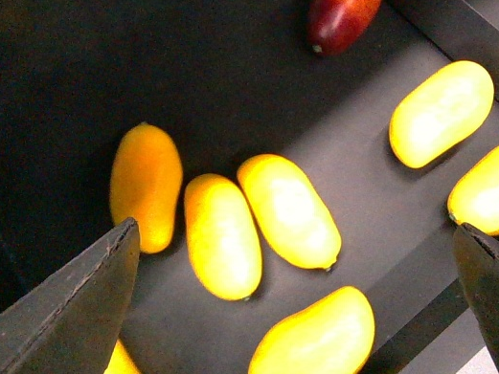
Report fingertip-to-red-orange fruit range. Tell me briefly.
My estimate: 0.328 m.

